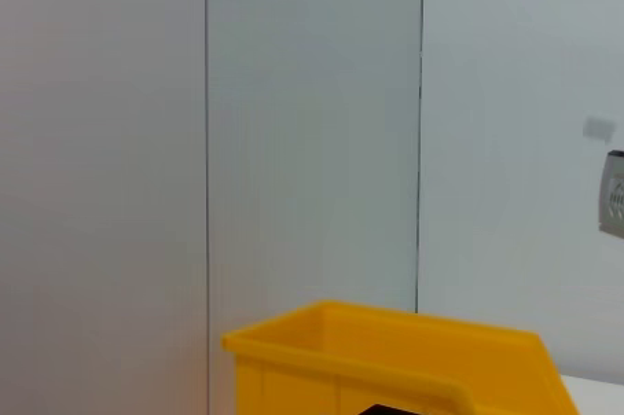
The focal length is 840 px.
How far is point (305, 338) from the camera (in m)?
0.67
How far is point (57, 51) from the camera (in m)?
0.50
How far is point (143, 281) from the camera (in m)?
0.58
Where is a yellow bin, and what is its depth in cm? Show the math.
Location: (334, 360)
Edges: (237, 404), (572, 404)
Apparent size = 572 - 237 = 335 px
True size ~ 23.5 cm
Depth = focal length * true size / apparent size = 840 * 23.5 / 335 = 58.9 cm
